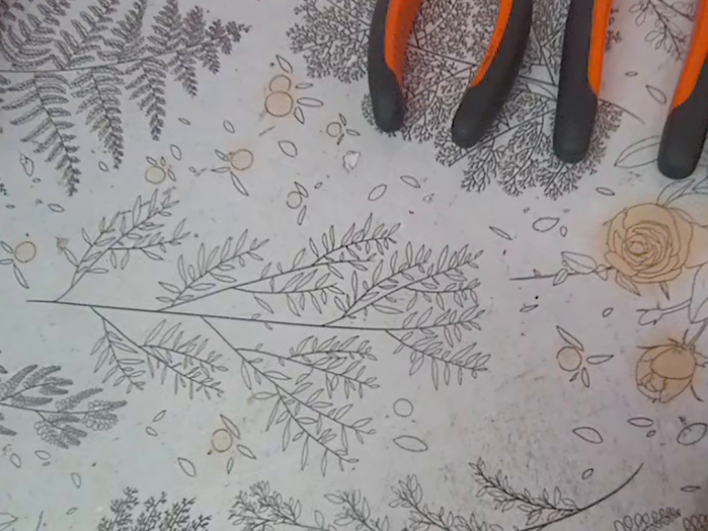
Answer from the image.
[INFO] the surface at [602, 379] camera distance: 20.6 centimetres.
[INFO] the surface at [344, 461]/the surface at [36, 368] closer to camera: The surface at [344, 461].
[INFO] z offset the surface at [12, 152] from the surface at [583, 408]: 9.4 centimetres.
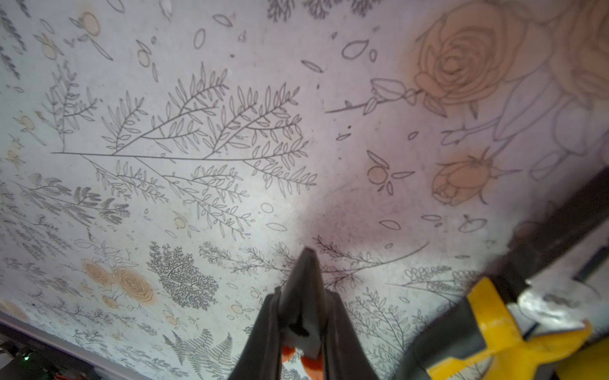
[INFO] the surface at [526, 349] camera distance: 8.7 centimetres.
[INFO] the surface at [137, 246]/the surface at [221, 110] closer to camera: The surface at [221, 110].
[INFO] z offset the surface at [193, 191] from the surface at [205, 103]: 2.4 centimetres.
